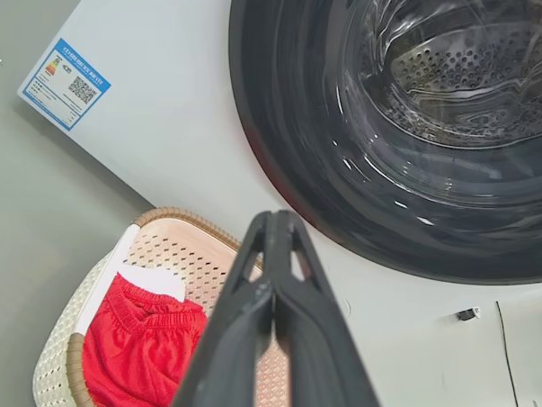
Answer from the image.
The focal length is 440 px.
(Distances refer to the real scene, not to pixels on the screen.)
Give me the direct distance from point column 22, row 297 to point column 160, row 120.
0.244 metres
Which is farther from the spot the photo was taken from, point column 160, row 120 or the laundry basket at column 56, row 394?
Point column 160, row 120
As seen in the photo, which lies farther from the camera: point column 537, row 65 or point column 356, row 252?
Point column 356, row 252
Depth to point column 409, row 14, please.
0.409 metres
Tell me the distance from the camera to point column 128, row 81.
0.478 metres
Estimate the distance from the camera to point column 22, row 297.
0.461 metres
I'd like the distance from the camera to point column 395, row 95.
0.461 metres
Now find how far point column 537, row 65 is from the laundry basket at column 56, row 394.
0.530 metres
